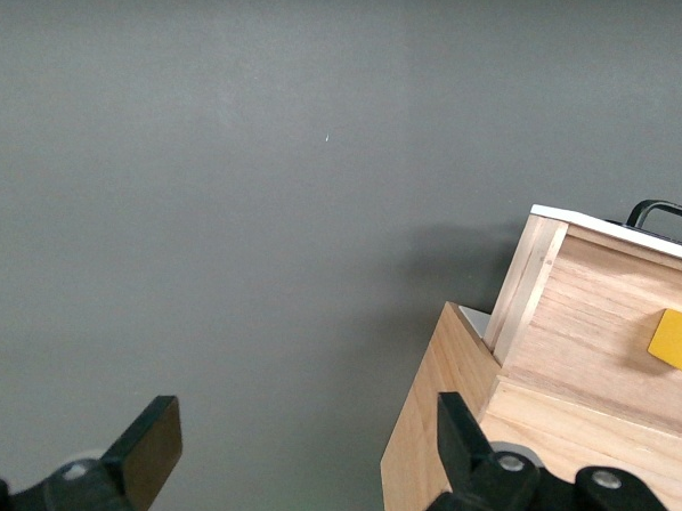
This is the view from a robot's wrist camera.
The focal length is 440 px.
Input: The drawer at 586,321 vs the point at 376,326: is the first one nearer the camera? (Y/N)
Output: Y
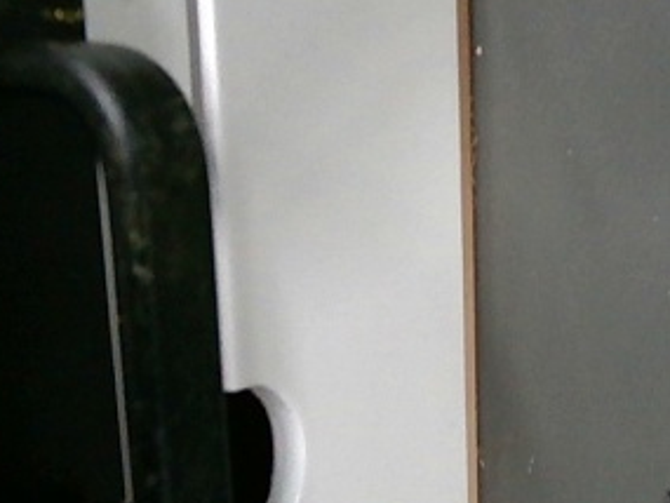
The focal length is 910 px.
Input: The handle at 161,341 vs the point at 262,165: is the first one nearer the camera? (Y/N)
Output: Y
